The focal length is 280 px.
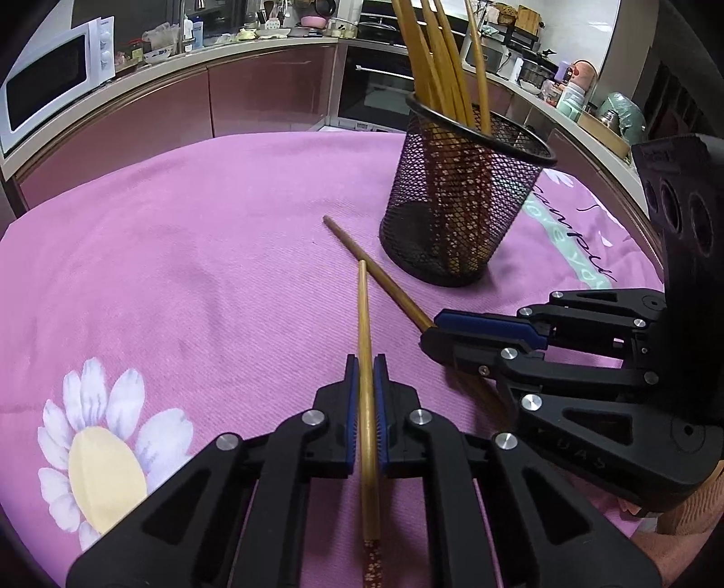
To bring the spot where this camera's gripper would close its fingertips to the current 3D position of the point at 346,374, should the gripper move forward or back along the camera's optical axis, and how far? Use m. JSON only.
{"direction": "back", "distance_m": 0.025}

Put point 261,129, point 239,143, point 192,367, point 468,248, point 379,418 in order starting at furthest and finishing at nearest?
point 261,129
point 239,143
point 468,248
point 192,367
point 379,418

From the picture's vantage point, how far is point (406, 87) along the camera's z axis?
1646 millimetres

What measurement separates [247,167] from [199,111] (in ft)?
2.738

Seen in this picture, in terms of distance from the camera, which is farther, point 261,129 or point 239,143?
point 261,129

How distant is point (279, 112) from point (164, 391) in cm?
157.3

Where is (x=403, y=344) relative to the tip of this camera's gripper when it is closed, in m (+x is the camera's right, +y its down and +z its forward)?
(0.021, -0.008, 0.011)

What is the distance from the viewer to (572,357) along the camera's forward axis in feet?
0.485

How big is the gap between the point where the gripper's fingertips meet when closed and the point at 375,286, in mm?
49

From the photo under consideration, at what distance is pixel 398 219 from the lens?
159mm

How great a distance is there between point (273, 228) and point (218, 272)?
4.8 cm

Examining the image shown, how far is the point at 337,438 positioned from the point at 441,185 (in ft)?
0.387

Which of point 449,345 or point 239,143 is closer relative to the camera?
point 449,345

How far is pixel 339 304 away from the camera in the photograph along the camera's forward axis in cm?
15.0

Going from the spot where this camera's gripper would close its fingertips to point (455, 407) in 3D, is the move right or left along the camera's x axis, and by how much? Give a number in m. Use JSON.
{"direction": "right", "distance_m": 0.046}

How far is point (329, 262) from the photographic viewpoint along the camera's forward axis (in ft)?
0.545

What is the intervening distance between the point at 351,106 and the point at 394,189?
221.0 centimetres

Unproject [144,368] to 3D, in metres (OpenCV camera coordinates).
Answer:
(-0.111, 0.039, 0.106)

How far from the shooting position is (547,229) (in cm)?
24.0

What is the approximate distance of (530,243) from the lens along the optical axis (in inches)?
8.52

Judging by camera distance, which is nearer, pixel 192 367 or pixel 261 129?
pixel 192 367

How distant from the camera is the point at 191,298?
0.442 ft

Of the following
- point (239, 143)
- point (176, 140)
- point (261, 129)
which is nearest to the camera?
point (239, 143)

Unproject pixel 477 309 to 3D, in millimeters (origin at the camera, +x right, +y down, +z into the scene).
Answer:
(70, 11, 162)

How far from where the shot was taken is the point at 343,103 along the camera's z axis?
1840 millimetres

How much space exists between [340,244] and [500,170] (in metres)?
0.106

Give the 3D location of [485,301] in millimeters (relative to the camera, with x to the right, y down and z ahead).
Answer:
(77, 6, 166)
